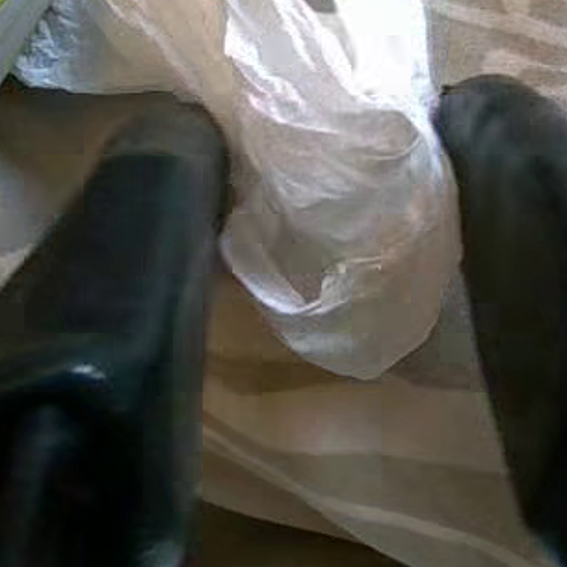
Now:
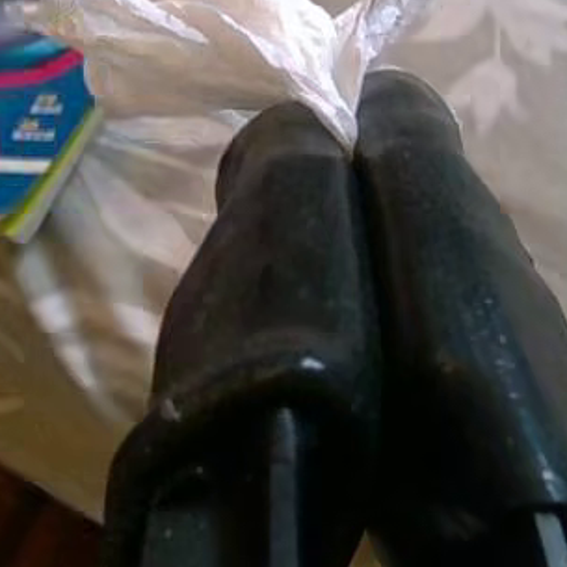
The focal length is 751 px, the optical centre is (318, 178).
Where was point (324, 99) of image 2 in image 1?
moved
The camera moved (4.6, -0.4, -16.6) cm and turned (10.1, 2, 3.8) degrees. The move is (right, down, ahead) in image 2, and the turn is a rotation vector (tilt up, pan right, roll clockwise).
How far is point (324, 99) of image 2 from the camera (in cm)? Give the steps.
Match in image 1: it moved, so can't triangulate
Depth by eye ≈ 8.3 cm
